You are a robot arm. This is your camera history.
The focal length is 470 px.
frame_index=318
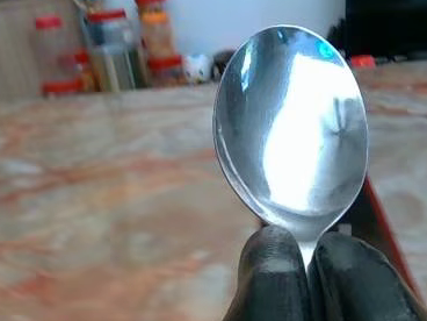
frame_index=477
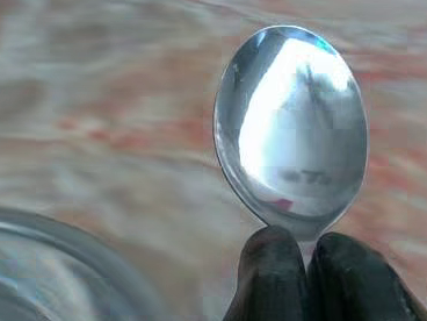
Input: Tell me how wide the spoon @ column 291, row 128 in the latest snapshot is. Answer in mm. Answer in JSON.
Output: {"estimate_mm": 48}
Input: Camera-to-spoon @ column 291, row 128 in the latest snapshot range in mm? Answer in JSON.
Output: {"estimate_mm": 123}
